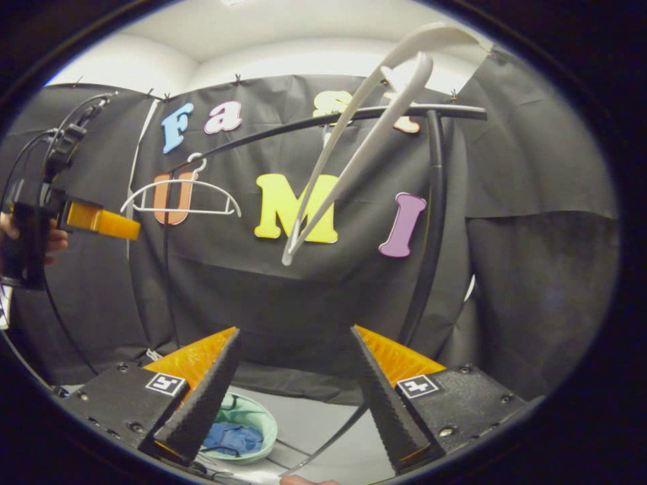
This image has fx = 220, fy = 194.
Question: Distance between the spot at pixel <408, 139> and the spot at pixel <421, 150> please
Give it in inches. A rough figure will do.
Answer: From the spot at pixel <408, 139> to the spot at pixel <421, 150> it is 3 in.

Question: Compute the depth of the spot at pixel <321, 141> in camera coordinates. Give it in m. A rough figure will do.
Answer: The z-distance from the camera to the spot at pixel <321, 141> is 0.82 m.

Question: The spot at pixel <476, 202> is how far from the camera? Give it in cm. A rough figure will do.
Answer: The camera sees the spot at pixel <476, 202> at a depth of 68 cm.

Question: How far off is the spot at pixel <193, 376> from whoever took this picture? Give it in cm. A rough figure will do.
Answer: The depth of the spot at pixel <193, 376> is 7 cm.

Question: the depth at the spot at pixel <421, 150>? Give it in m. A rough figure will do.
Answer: The distance between the lens and the spot at pixel <421, 150> is 0.79 m.

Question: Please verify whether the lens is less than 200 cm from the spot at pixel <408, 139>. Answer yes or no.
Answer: yes

